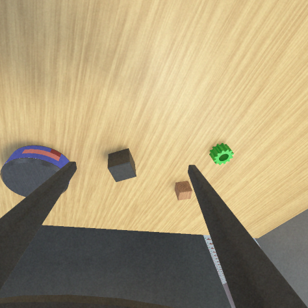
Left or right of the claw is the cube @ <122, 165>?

left

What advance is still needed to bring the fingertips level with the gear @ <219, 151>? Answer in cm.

12.6 cm

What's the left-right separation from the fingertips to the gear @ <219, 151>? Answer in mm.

right: 130 mm

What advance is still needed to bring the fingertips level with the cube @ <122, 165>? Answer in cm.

8.5 cm

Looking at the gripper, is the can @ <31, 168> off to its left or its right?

left

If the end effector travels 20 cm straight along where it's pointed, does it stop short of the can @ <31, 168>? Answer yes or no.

no

